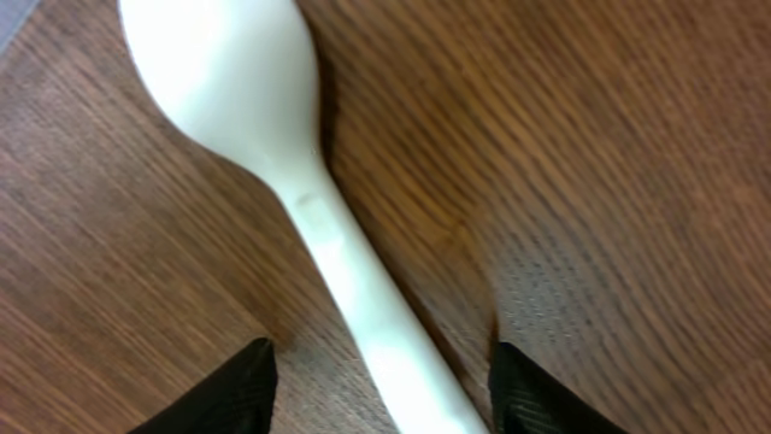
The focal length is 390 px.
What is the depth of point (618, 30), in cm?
7.9
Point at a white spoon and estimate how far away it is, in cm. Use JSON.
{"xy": [221, 50], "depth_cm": 7.6}
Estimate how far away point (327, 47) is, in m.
0.08
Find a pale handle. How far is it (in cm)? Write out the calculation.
Position in the image: (429, 405)
Edges: (348, 328), (400, 295)
Span in the image = sqrt((400 - 348)^2 + (328 - 295)^2) = 62 px
Physical span: about 1.5 cm
Distance = focal length * physical span / span in the image = 390 * 1.5 / 62 = 9.4 cm
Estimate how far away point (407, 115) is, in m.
0.09
